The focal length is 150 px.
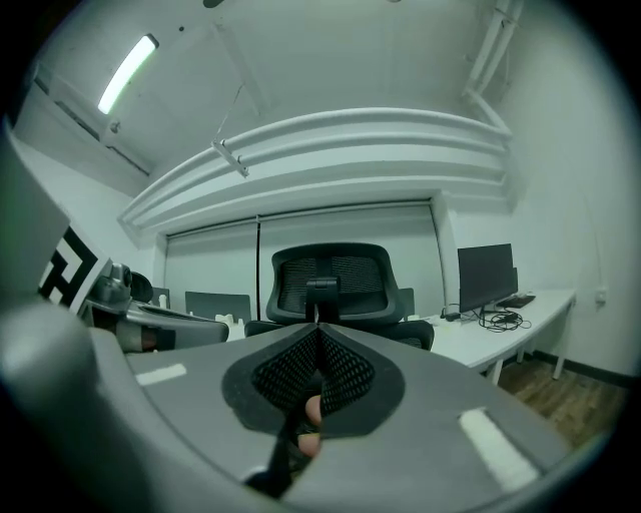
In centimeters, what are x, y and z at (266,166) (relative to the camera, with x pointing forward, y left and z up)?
(119.4, 48.4, 76.9)

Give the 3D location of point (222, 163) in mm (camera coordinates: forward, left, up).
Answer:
(991, 797, 726)

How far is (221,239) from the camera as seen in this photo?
152.5cm

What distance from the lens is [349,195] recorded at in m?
1.235

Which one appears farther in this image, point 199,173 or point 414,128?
point 199,173

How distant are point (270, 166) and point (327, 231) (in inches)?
30.27

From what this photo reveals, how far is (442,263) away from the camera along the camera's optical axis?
113.8cm

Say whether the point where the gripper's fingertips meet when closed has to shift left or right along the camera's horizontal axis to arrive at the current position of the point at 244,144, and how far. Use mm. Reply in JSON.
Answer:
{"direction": "left", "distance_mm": 503}

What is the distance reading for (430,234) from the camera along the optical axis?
121.1 centimetres

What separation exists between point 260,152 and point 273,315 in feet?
3.668

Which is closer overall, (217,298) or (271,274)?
(217,298)

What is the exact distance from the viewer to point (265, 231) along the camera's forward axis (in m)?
1.459

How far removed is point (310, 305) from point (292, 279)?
95 mm

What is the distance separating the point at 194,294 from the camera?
3.749ft

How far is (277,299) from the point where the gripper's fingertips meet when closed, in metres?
0.286

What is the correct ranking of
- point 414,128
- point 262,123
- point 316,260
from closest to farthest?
point 316,260 → point 414,128 → point 262,123

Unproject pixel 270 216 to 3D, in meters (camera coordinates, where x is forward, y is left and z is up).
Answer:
(1.449, 0.506, 0.366)

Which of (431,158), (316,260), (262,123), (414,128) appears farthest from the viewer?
(262,123)

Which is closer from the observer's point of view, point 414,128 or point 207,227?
point 414,128

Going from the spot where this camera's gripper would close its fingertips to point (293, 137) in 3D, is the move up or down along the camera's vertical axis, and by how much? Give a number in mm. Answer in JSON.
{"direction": "up", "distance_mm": 869}

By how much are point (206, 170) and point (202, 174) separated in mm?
54

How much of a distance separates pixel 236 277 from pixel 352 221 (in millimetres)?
1266

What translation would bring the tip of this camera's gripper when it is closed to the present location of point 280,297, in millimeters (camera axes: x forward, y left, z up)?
(263, 96, -58)

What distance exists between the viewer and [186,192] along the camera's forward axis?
134.3 cm

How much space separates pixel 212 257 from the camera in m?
1.511

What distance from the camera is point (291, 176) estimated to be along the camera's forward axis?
120.3 cm

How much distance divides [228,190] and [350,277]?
4.943 feet
